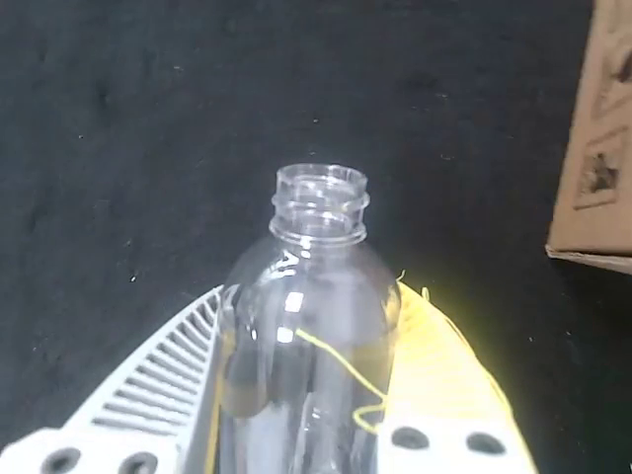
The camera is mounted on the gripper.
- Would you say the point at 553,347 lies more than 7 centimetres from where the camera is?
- Yes.
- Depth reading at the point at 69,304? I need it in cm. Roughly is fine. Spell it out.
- Eighteen centimetres.
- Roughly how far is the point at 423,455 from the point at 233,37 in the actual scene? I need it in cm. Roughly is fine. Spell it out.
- Sixteen centimetres.
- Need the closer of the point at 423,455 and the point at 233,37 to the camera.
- The point at 423,455.
